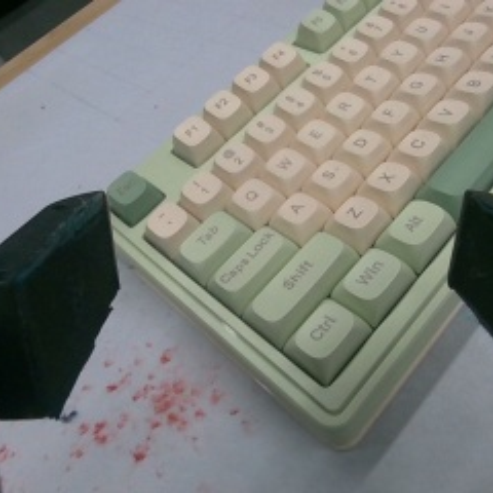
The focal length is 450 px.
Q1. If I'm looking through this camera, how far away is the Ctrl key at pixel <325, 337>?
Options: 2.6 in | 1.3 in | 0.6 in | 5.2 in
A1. 5.2 in

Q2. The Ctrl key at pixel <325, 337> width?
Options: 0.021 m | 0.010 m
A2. 0.021 m

